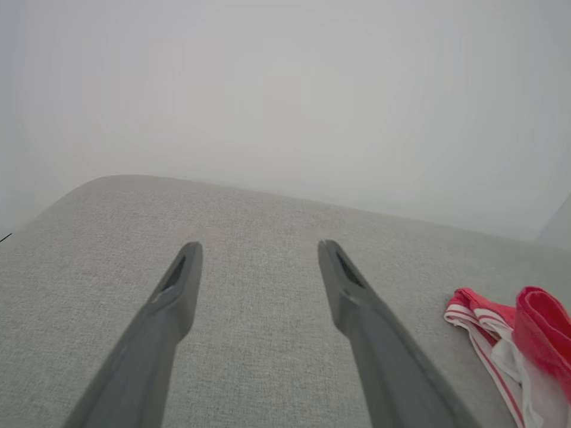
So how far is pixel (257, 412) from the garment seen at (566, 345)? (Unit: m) 0.214 meters
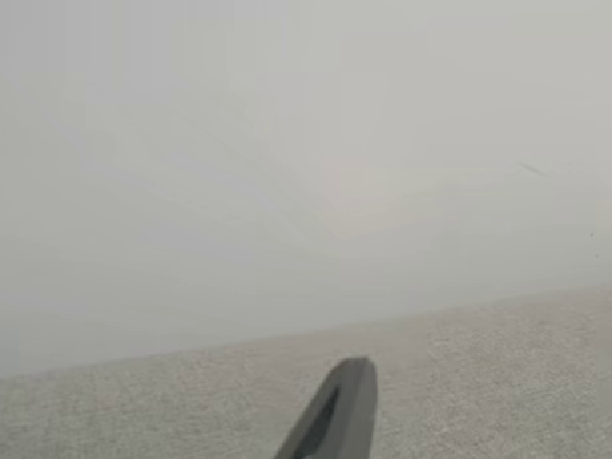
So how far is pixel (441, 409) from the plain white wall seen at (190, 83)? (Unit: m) 0.240 meters
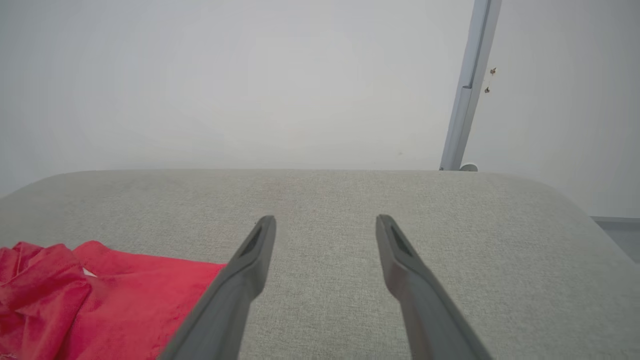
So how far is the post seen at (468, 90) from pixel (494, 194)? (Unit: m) 0.293 meters
